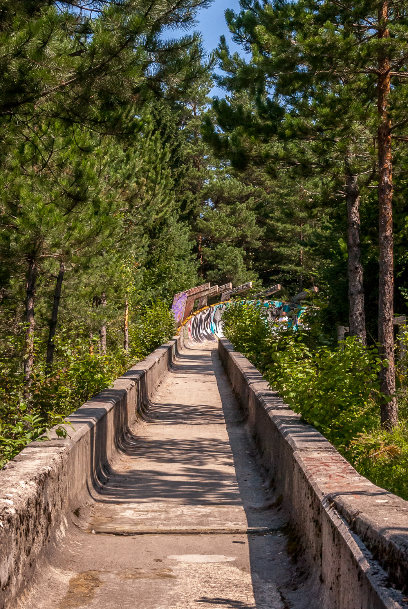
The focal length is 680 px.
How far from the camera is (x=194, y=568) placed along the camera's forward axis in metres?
4.09

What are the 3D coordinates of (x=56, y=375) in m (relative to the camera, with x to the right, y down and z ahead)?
(-1.95, 0.94, 8.94)

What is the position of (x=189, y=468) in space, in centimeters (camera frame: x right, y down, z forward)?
(-15, 173, 715)

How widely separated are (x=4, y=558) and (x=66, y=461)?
152cm

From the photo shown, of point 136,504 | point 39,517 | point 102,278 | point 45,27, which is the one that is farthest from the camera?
point 102,278

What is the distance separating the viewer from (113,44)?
7399 mm

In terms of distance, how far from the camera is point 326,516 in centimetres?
342

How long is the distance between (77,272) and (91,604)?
38.3 feet

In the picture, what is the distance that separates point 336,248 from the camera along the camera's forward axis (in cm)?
1640

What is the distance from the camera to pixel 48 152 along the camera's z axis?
1007 cm

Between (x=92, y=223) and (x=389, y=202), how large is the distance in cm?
598

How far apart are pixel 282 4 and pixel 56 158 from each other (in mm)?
4352

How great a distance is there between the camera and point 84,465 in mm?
5395

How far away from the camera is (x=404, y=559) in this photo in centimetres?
241

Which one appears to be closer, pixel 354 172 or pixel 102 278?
pixel 354 172

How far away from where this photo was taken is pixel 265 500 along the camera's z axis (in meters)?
5.72

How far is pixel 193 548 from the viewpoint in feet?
14.7

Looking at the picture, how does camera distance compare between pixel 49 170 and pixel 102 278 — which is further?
pixel 102 278

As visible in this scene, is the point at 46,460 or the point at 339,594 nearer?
the point at 339,594

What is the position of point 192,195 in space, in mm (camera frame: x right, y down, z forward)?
(-855, -7788, 48810)

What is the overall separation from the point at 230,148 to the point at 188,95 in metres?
2.46

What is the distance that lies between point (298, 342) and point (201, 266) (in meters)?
42.8

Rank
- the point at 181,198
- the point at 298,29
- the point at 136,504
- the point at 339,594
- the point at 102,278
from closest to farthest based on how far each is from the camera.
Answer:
the point at 339,594 → the point at 136,504 → the point at 298,29 → the point at 102,278 → the point at 181,198
